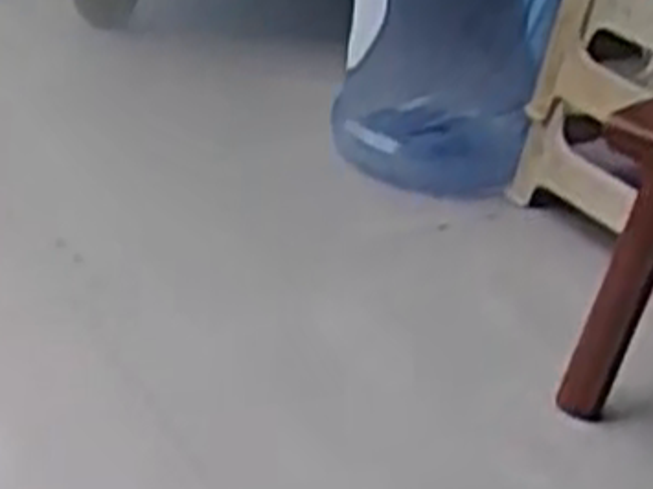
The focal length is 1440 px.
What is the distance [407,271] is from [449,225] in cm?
16.9

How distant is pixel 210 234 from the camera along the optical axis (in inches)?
60.66

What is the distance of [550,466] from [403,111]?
654 mm

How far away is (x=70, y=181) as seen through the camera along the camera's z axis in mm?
1660

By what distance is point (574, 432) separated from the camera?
1359 millimetres

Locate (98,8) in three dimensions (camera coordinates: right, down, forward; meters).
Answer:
(-0.371, -0.384, 2.374)

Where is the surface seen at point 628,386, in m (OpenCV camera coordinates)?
(0.298, 0.141, 1.416)

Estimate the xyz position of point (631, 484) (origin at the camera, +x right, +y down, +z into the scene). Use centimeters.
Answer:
(27.9, 21.9, 130.7)

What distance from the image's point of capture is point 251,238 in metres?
1.529

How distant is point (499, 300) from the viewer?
148.4cm

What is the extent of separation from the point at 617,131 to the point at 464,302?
254 millimetres

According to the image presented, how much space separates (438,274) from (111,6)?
104.4 centimetres

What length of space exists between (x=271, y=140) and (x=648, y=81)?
0.471m

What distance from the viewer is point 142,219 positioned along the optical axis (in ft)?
5.185

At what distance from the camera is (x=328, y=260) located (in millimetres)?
1505

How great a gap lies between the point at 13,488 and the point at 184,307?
41.3 centimetres

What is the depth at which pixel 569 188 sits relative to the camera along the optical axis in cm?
181.4

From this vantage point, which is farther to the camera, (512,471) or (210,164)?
(210,164)

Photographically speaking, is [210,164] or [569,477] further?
[210,164]

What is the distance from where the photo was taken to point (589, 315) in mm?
1326
